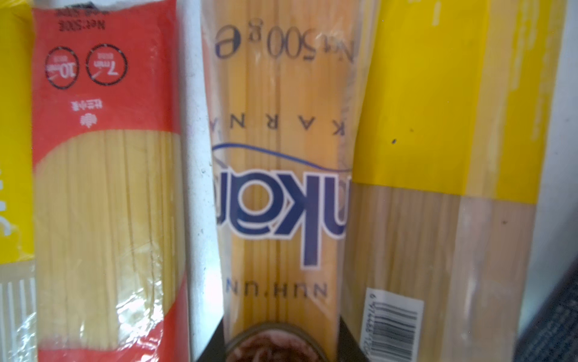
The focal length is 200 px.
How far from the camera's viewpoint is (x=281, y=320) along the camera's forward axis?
2.17 inches

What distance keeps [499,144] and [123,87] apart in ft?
0.592

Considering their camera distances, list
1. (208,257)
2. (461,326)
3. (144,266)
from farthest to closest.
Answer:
1. (208,257)
2. (144,266)
3. (461,326)

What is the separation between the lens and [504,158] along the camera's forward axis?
0.086m

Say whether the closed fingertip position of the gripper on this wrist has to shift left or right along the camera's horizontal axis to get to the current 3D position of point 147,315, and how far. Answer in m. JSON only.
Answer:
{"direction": "left", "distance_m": 0.069}

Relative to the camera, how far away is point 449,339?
0.297 ft

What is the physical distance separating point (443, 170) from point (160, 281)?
0.496 ft

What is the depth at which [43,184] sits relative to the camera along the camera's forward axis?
116mm

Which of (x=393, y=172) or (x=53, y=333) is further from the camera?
(x=53, y=333)

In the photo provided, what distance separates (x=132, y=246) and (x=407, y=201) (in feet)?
0.463

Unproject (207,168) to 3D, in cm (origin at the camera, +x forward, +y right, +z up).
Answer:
(13.0, -4.5, 0.7)

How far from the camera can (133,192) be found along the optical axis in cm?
11.0

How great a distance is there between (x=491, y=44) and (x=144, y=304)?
7.95 inches

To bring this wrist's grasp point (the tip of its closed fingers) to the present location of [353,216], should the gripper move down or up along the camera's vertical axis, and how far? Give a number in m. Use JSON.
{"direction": "up", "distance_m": 0.033}

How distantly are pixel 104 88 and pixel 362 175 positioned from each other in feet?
0.461

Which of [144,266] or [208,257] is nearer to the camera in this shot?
[144,266]

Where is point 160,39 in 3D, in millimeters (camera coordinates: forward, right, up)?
(115, -66, 75)

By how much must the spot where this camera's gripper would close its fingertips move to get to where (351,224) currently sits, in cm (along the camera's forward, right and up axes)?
(1.0, 3.9, 2.9)

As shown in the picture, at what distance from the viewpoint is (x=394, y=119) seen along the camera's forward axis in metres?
0.094

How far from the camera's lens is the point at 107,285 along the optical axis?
0.361 ft

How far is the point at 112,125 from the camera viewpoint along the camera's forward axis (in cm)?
10.8

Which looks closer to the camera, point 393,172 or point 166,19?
point 393,172

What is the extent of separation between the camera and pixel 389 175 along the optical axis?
94mm

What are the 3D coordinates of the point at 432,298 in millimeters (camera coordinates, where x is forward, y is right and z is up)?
(91, 70, -50)

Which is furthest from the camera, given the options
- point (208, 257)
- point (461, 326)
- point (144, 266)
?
point (208, 257)

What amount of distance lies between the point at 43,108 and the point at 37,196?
4.7cm

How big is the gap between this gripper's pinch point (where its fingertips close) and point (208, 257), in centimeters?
5.7
